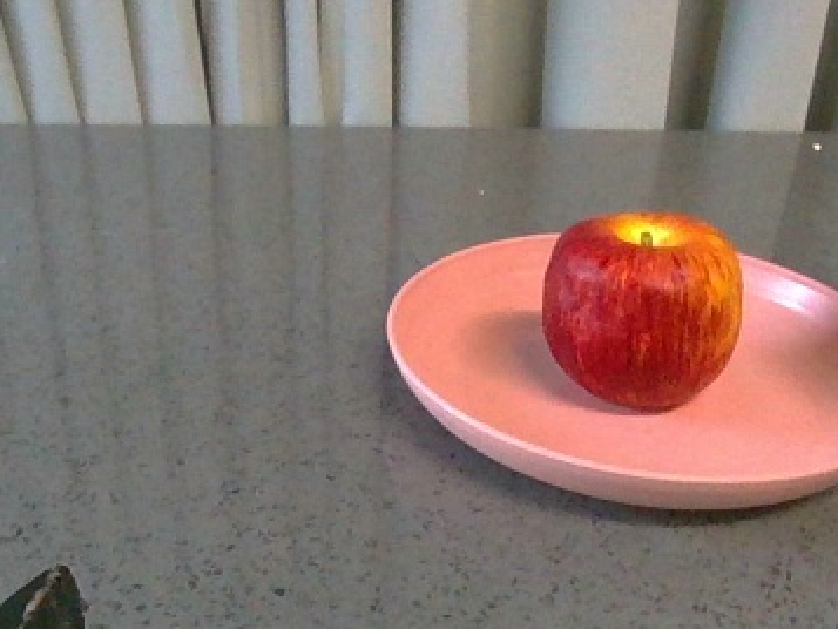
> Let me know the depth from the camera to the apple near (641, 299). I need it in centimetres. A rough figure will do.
Approximately 31 centimetres.
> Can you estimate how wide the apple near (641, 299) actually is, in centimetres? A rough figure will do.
Around 7 centimetres across.
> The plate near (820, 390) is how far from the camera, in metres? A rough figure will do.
Somewhere near 0.35 metres.
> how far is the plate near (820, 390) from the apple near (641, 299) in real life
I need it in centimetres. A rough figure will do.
It's about 10 centimetres.
